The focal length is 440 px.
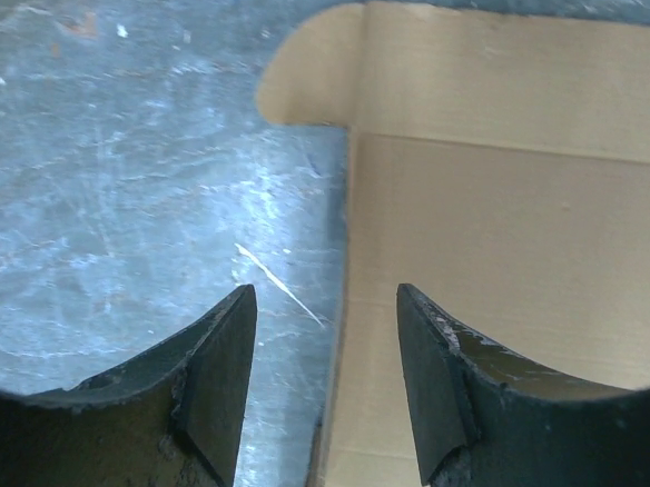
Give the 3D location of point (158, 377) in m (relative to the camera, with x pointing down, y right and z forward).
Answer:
(0.024, -0.030, 0.077)

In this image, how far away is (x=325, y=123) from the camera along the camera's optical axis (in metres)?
0.22

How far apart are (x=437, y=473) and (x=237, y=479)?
0.24m

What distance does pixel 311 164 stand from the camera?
8.85 inches

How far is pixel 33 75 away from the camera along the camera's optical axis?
0.22m

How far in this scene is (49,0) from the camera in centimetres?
21.2

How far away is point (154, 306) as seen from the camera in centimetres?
25.5

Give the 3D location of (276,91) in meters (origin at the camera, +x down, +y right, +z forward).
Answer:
(-0.076, -0.024, 0.216)

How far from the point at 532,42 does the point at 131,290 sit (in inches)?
9.80

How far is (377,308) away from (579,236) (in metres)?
0.11

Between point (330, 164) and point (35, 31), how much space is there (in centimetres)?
16.3

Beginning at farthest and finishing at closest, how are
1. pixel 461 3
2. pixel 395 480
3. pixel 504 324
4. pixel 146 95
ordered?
pixel 395 480
pixel 504 324
pixel 146 95
pixel 461 3

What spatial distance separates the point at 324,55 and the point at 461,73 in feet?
0.22

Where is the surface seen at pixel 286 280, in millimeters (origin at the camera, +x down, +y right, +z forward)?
(21, -22, 244)

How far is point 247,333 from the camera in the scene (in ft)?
0.44

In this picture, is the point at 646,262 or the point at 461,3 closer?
the point at 461,3

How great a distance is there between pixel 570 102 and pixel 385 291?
0.434ft

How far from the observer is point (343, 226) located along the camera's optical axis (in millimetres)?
233

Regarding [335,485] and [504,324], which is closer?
[504,324]

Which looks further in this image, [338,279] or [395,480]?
[395,480]

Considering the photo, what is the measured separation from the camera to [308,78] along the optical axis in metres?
0.21

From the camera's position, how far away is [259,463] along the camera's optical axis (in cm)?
28.1

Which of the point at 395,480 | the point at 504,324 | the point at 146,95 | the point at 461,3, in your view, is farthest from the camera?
the point at 395,480
